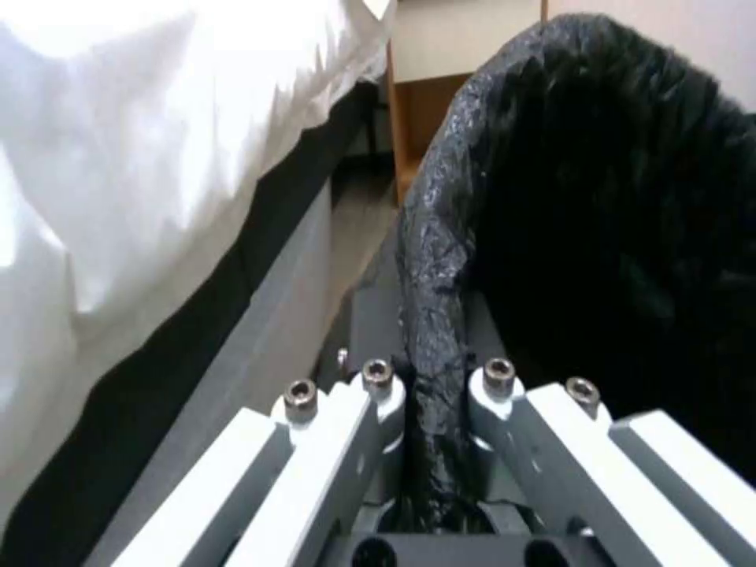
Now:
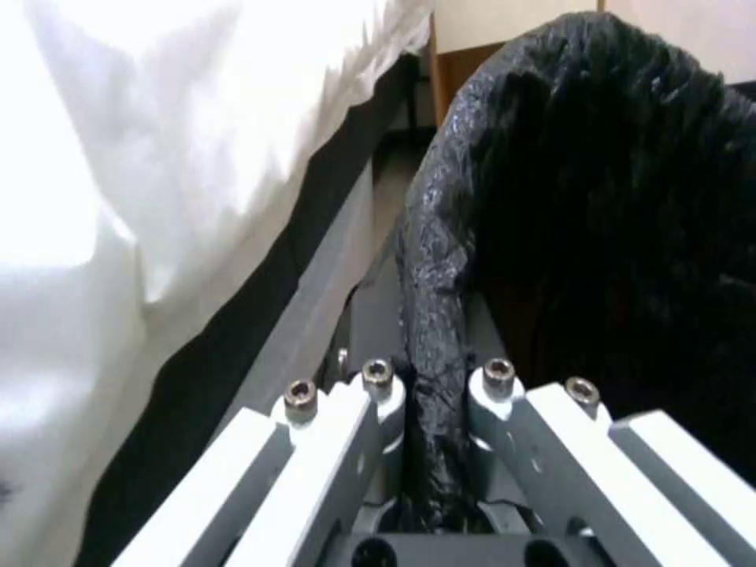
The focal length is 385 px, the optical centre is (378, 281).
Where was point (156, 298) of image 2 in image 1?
[89, 309]
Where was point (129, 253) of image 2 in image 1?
[58, 260]
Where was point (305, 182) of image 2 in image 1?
[258, 200]
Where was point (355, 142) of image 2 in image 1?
[311, 164]
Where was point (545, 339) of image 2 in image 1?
hidden
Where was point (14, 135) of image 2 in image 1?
out of view
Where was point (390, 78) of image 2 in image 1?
[347, 104]
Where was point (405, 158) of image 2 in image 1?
[364, 183]
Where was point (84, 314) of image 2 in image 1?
[4, 320]
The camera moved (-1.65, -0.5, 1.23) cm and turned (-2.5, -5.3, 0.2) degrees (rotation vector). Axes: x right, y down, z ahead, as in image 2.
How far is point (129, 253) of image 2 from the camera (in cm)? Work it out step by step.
Match in image 1: (58, 260)
Lens distortion: small
Corrected for the turn = (58, 260) rotated by (2.5, 5.3, -0.2) degrees = (113, 246)
Parallax in x = 113 - 129 = -16 px
Pixels from centre = 113 - 378 = -265 px
Depth = (focal length · move right - pixels from centre · move ahead) / parallax = (385 · (-1.65) - (-265) · 1.23) / (-16) = (-635.25 - (-325.95)) / (-16) = -309.3 / (-16) = 19.3 cm
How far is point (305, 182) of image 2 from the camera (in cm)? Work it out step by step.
Match in image 1: (258, 200)
Lens distortion: small, but non-square pixels can throw off triangulation
Depth by eye ≈ 50.0 cm
